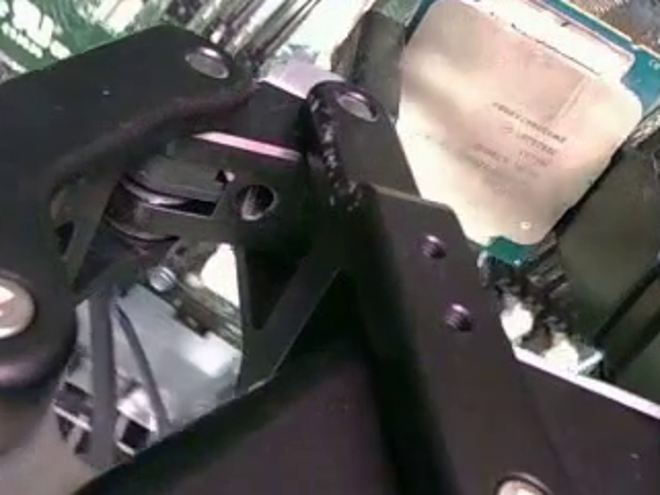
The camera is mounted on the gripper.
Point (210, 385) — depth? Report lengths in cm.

about 31.6 cm

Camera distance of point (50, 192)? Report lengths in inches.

about 3.1 in

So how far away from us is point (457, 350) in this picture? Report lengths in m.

about 0.075 m

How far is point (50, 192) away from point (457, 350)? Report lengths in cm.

about 4.0 cm

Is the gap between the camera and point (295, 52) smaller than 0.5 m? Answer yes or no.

yes

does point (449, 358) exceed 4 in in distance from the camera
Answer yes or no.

no

